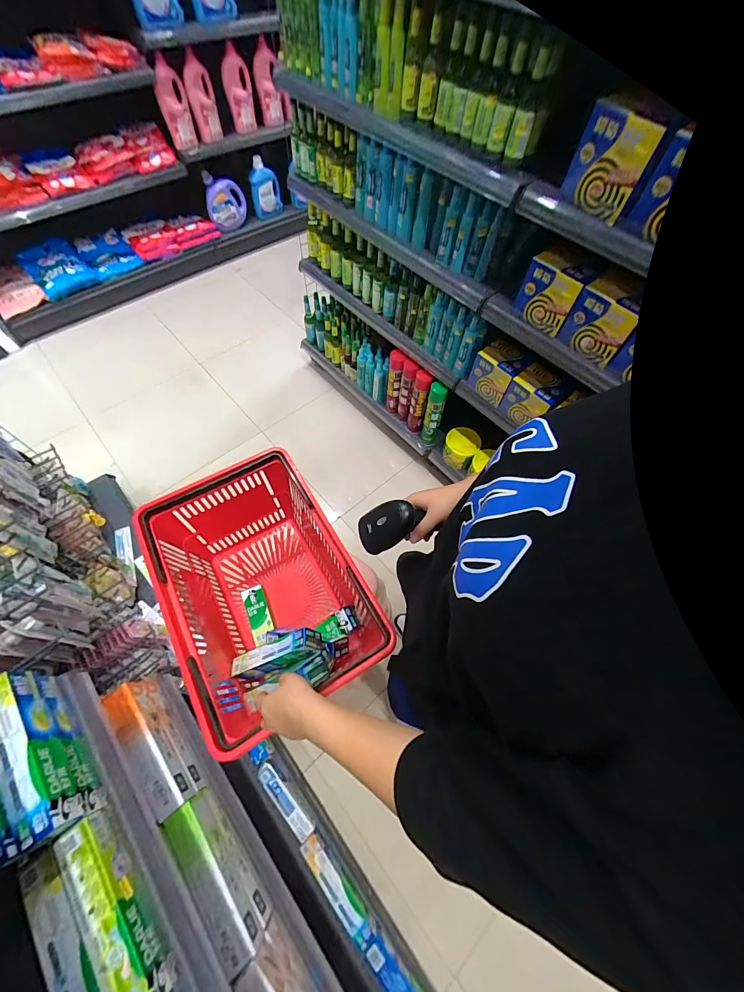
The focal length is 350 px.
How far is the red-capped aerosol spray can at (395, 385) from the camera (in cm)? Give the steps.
Opposite edges: (399, 349), (388, 411)
True span ~ 25.2 cm
Span in the image = sqrt((399 - 388)**2 + (411 - 349)**2) = 63 px
Distance from the camera = focal length * true span / span in the image = 350 * 25.2 / 63 = 140.0 cm
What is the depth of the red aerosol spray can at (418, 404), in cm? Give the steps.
Opposite edges: (426, 371), (411, 431)
True span ~ 24.2 cm
Span in the image = sqrt((426 - 411)**2 + (431 - 371)**2) = 62 px
Distance from the camera = focal length * true span / span in the image = 350 * 24.2 / 62 = 136.6 cm
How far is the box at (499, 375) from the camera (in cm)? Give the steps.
Opposite edges: (513, 343), (477, 395)
True span ~ 19.3 cm
Span in the image = sqrt((513 - 477)**2 + (395 - 343)**2) = 63 px
Distance from the camera = focal length * true span / span in the image = 350 * 19.3 / 63 = 107.2 cm
